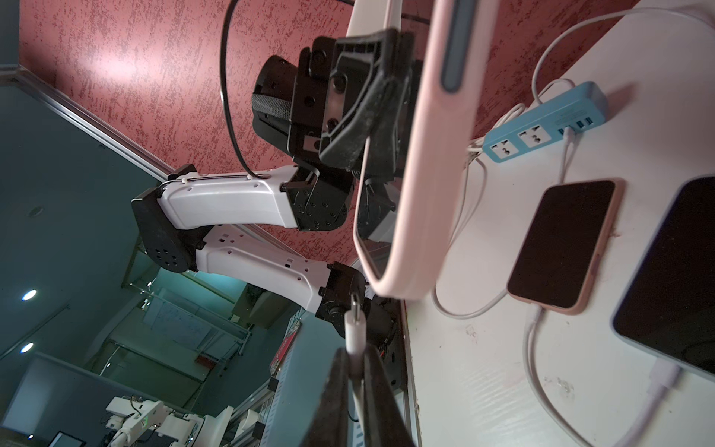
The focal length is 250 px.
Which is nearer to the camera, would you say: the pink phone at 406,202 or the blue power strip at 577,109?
The pink phone, it seems.
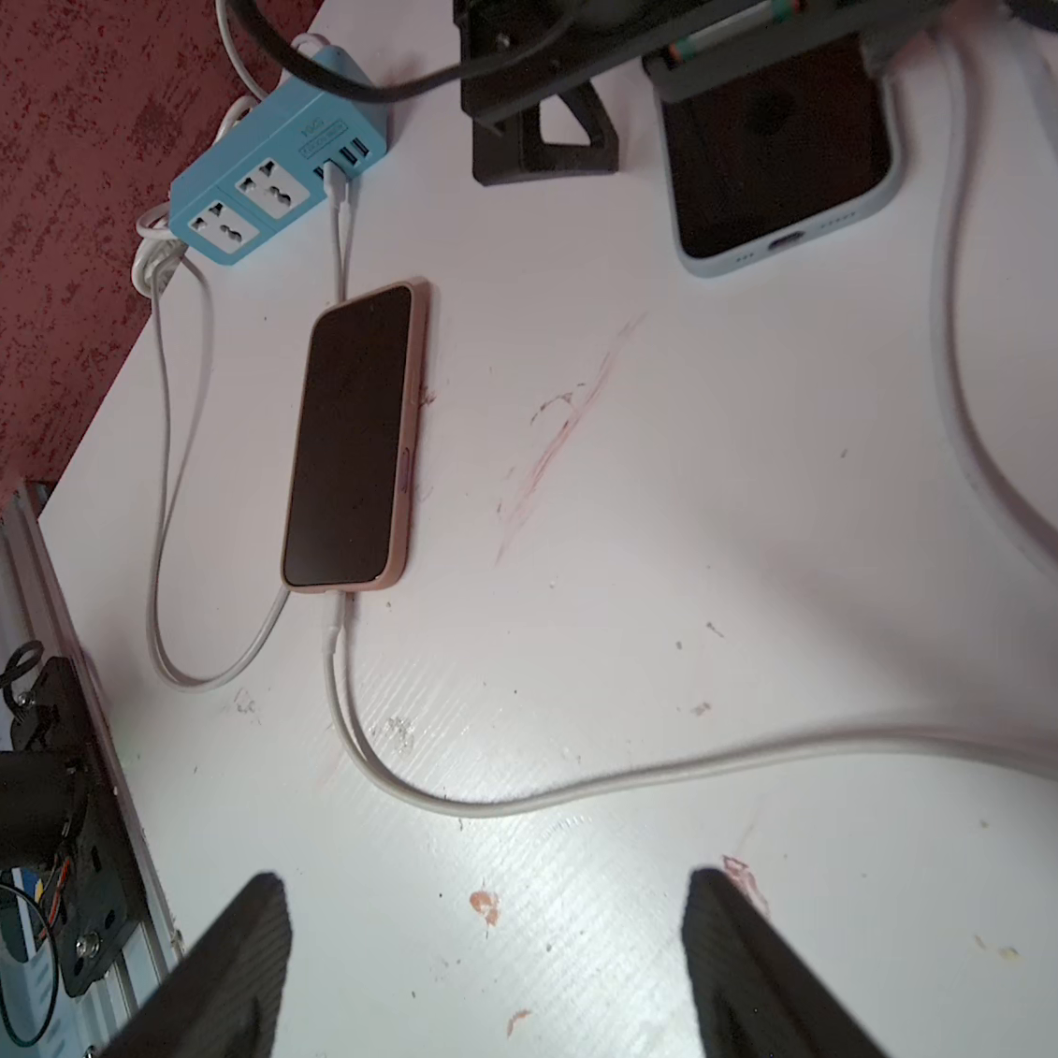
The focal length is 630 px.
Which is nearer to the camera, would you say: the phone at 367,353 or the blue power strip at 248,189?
The phone, it seems.
